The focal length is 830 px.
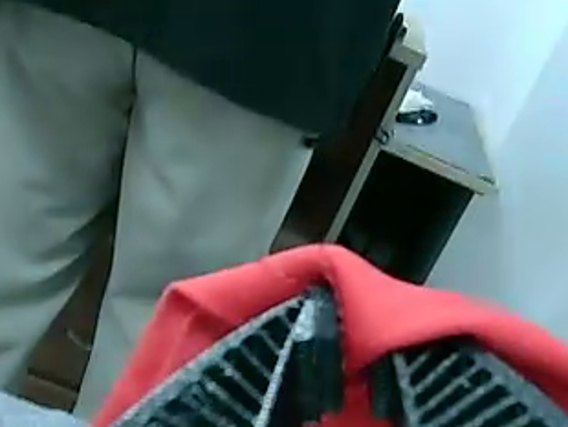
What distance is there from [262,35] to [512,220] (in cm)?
82.7

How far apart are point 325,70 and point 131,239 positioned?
0.24 meters

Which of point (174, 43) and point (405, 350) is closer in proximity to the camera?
point (405, 350)

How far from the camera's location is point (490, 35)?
1.43 metres

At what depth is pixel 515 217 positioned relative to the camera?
1.35 meters

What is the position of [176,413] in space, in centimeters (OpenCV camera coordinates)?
(-1.2, 2.4, 10.3)

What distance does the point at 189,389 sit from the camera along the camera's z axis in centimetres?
10.7

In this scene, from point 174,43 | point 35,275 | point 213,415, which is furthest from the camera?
point 35,275

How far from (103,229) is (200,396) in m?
0.75

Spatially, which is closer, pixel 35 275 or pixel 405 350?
pixel 405 350

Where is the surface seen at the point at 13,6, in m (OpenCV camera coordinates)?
(-0.214, -0.166, 0.689)

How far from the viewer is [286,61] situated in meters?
0.66

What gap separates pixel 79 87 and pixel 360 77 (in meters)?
0.23

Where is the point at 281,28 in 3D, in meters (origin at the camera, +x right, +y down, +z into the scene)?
(-0.003, -0.144, 0.648)

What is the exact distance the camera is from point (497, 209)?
1.40 meters

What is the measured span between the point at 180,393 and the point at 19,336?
2.614 feet

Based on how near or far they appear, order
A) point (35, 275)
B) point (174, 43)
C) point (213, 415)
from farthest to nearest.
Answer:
point (35, 275) → point (174, 43) → point (213, 415)

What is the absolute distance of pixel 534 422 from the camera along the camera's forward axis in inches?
3.77

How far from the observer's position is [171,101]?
698 millimetres

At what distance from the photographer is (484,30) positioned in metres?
1.43

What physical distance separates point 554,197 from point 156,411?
4.074 feet

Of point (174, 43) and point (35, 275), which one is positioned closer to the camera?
point (174, 43)

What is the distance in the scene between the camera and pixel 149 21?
652mm
